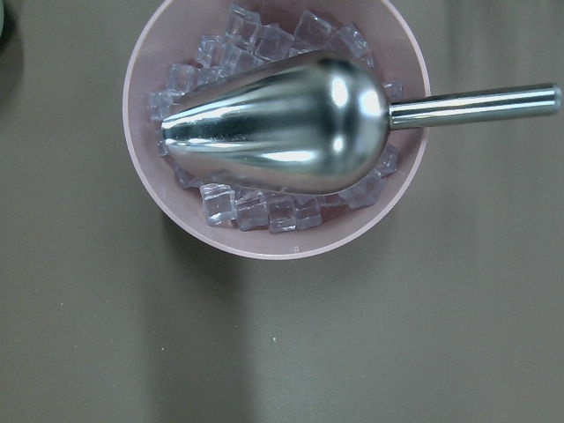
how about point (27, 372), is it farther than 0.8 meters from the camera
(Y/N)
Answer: N
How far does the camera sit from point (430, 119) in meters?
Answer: 0.246 meters
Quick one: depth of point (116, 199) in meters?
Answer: 0.358 meters
